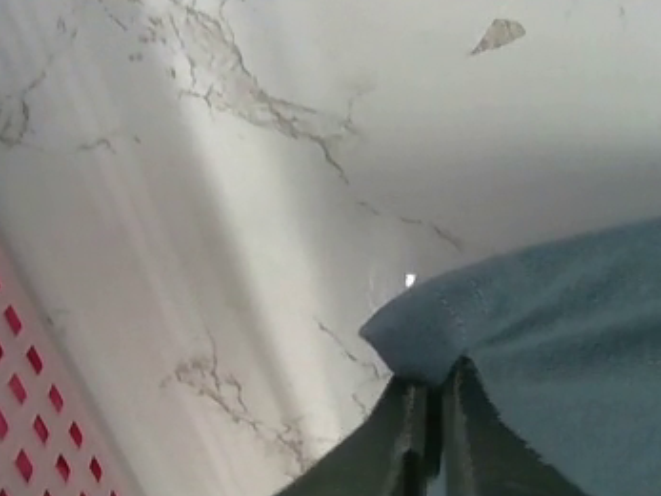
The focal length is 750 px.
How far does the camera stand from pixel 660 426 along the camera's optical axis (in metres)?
0.178

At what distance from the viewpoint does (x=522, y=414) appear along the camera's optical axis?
178 mm

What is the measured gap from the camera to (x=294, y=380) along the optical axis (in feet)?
0.647

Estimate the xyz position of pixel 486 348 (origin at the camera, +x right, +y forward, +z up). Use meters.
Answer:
(0.037, 0.173, -0.024)

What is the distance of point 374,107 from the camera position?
0.169 metres

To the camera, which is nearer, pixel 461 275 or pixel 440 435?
pixel 440 435

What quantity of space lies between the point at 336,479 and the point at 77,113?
0.123 m

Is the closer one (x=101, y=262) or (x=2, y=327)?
(x=2, y=327)

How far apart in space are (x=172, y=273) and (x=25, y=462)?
0.055 metres

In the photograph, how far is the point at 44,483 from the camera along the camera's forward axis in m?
0.158

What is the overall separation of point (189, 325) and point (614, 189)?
11.0cm

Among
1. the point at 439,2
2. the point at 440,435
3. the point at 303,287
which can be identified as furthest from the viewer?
the point at 303,287

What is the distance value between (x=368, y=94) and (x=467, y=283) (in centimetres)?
4.9

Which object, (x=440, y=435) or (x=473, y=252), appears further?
(x=473, y=252)

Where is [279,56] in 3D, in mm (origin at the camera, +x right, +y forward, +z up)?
(-11, 168, 42)

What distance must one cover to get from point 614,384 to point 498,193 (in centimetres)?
5.5

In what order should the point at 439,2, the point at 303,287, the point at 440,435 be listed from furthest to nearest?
1. the point at 303,287
2. the point at 439,2
3. the point at 440,435

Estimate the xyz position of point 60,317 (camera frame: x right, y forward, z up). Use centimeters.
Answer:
(-6.7, 19.9, -1.8)

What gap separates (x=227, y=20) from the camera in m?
0.166

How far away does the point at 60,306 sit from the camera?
19.7 centimetres

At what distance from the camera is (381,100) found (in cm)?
16.8

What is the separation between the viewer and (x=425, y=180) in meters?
0.173

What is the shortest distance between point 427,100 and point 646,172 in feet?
0.175
